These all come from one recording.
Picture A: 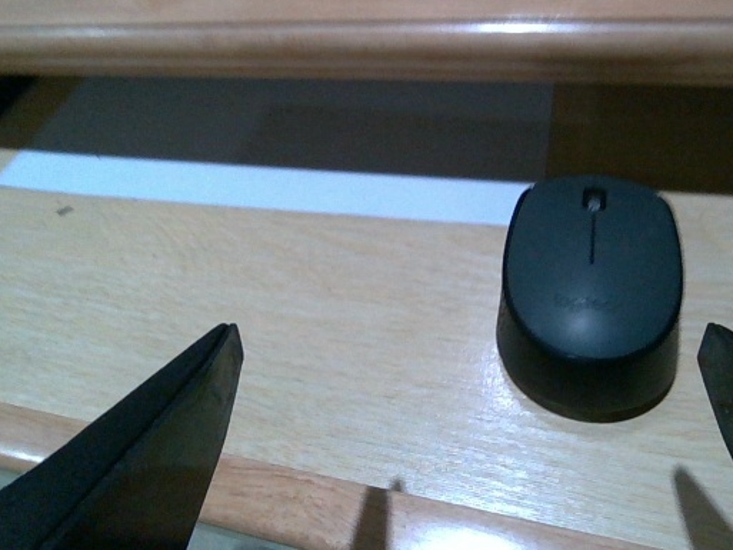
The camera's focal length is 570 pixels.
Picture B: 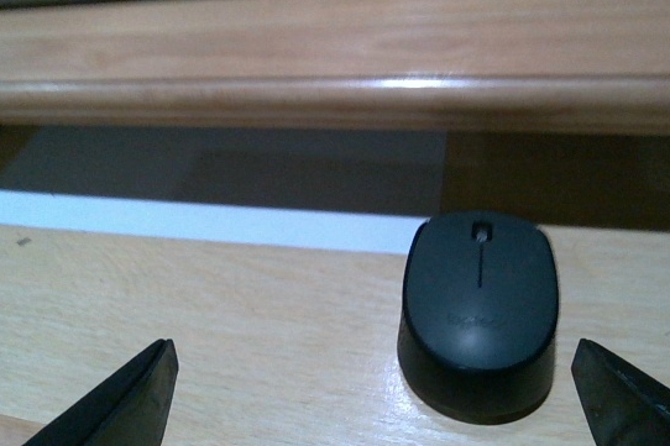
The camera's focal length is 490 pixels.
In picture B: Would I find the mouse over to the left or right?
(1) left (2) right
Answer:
(2) right
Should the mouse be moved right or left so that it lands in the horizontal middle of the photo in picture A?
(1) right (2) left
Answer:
(2) left
